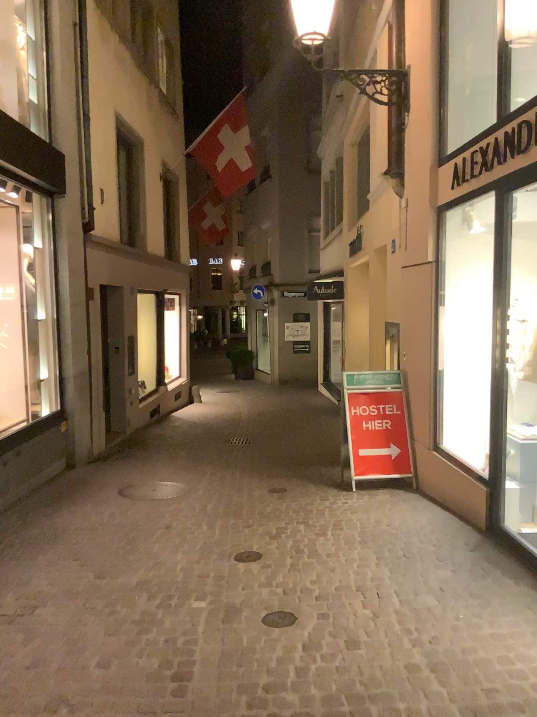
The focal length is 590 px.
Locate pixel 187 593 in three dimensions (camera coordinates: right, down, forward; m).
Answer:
(-0.48, 1.45, 3.56)

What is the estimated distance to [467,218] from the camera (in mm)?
4441

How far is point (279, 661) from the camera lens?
9.20 ft

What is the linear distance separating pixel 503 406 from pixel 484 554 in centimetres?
101

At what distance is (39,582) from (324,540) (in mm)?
1962

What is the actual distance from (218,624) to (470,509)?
2.22 m

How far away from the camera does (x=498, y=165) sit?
160 inches

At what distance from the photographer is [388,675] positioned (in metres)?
2.67

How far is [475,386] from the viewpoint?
4.40 meters

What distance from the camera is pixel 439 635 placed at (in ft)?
9.80

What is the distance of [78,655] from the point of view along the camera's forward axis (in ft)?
9.42

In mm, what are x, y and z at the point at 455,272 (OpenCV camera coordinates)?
(1458, -610, 4598)

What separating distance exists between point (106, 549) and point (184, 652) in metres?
1.59

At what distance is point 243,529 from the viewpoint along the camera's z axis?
185 inches

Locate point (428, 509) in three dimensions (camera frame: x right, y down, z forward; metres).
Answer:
(1.34, 1.32, 4.95)

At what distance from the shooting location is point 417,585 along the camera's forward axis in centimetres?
356
